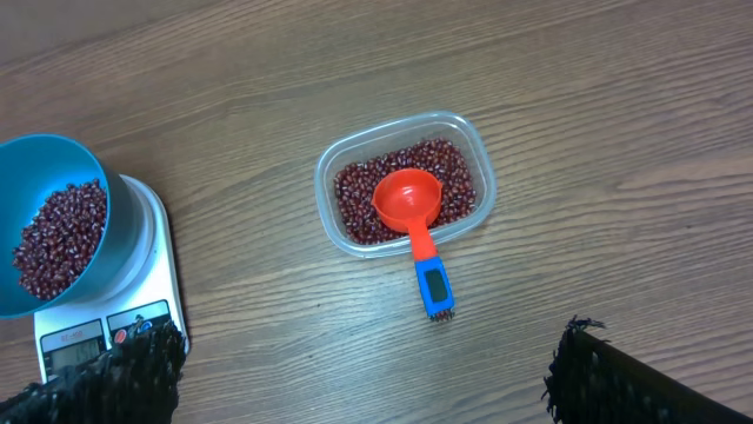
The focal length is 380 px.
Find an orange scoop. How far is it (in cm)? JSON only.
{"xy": [406, 200], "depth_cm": 38.1}
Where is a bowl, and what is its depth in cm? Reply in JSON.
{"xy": [48, 163], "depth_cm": 39.0}
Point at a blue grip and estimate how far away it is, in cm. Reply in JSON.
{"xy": [435, 287], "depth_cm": 29.6}
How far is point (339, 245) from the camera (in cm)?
34.0
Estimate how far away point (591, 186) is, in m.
0.40
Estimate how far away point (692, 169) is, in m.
0.40
